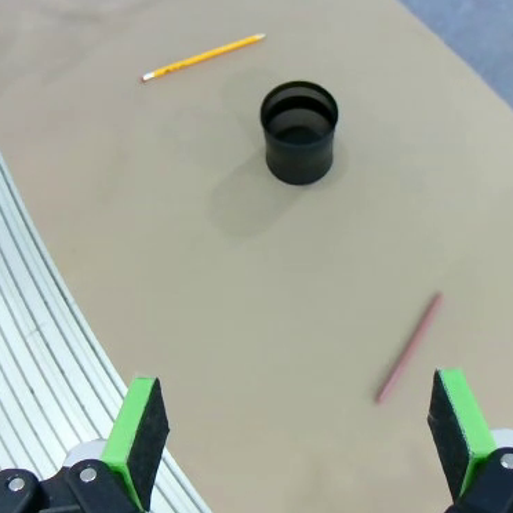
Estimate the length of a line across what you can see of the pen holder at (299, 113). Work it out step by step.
True size: about 11.9 cm
Edges: (299, 82), (299, 184)
Size in pixels = 184 - 82 = 102 px
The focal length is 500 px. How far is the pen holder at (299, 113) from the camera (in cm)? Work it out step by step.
Depth = focal length * true size / size in pixels = 500 * 11.9 / 102 = 58.3 cm
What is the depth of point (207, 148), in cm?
61.2
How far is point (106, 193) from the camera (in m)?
0.597
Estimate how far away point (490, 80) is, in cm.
176.3
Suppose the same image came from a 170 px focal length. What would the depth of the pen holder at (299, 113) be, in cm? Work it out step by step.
Depth = focal length * true size / size in pixels = 170 * 11.9 / 102 = 19.8 cm
